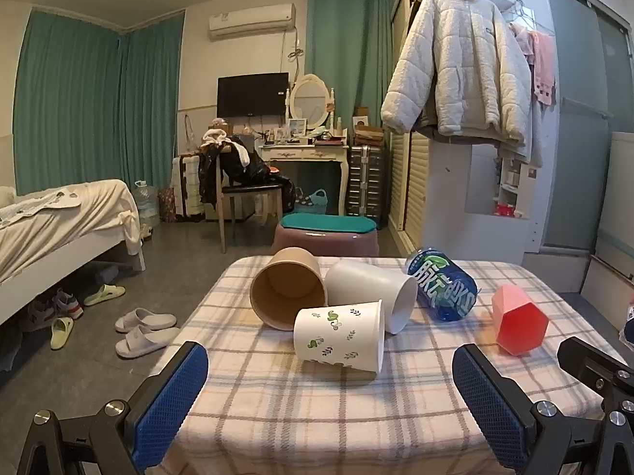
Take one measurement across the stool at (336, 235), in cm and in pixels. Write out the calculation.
Real size ≈ 31.6 cm
Edge pixels: (275, 232), (376, 237)
Size in the image = √((376 − 275)² + (237 − 232)²) = 101 px
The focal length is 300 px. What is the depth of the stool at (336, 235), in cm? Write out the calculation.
Distance = focal length × real size / size in the image = 300 × 31.6 / 101 = 93.9 cm
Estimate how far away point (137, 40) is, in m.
2.371
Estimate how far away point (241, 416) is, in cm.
22.5
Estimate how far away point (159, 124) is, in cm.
278.1
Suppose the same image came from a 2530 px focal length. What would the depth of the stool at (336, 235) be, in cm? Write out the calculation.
Distance = focal length × real size / size in the image = 2530 × 31.6 / 101 = 791.6 cm
